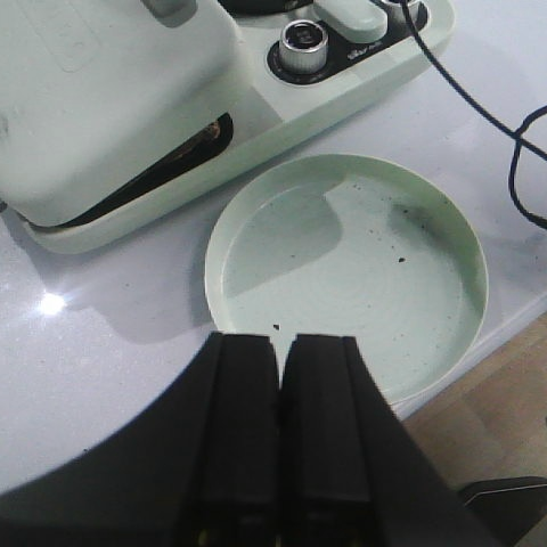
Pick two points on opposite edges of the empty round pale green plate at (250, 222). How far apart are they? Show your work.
Physical span ≈ 18.5 cm
Edge pixels: (219, 216), (483, 320)
Span in pixels = √((483 - 219)² + (320 - 216)²) = 284 px
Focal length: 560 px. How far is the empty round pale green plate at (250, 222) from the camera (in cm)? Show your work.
Distance from the camera = focal length · physical span / span in pixels = 560 · 18.5 / 284 = 36.5 cm
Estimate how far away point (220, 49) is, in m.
0.304
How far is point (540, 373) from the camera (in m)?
1.132
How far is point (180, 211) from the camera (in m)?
0.411
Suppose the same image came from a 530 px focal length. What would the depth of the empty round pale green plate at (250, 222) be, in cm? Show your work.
Distance from the camera = focal length · physical span / span in pixels = 530 · 18.5 / 284 = 34.5 cm
